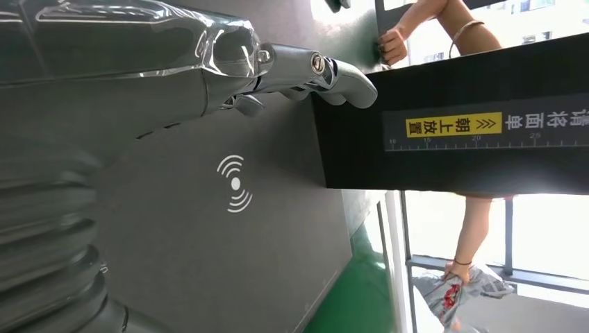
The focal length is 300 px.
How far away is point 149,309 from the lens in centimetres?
18.8
